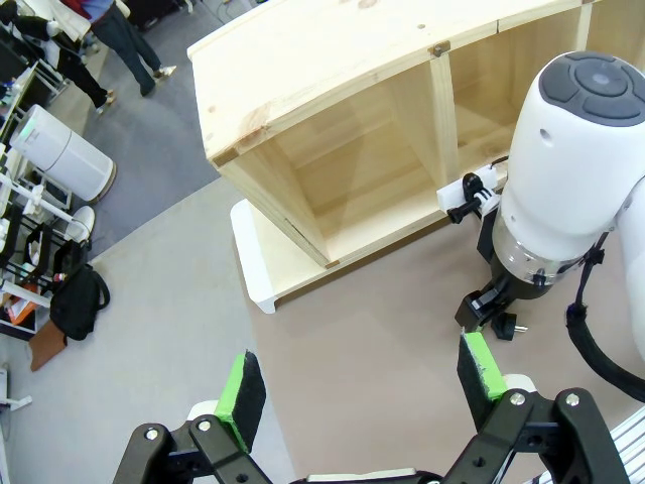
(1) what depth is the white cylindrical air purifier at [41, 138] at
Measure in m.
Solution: It's about 1.736 meters away.
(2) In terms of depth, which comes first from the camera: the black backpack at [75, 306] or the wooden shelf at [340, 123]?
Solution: Looks like the wooden shelf.
